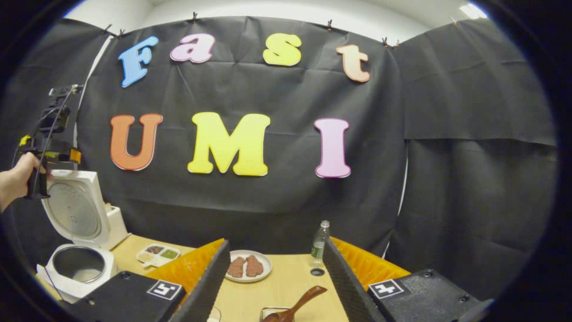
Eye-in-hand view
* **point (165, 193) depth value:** 29 inches
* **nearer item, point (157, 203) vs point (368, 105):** point (157, 203)
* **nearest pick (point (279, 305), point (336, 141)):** point (279, 305)
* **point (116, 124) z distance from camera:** 26 inches
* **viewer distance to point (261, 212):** 32 inches
